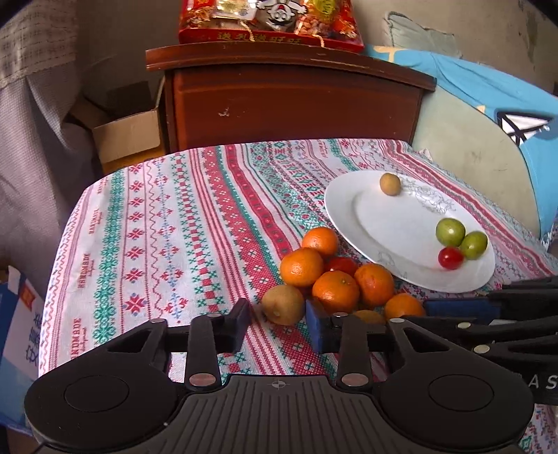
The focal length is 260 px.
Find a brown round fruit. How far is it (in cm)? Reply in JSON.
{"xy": [281, 303], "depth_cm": 15.5}
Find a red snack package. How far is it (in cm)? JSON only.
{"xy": [344, 26], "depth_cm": 41.2}
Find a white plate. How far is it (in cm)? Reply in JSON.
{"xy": [392, 231], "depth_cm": 24.2}
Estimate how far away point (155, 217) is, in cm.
24.1
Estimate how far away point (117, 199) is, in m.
0.256
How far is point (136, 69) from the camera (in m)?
0.495
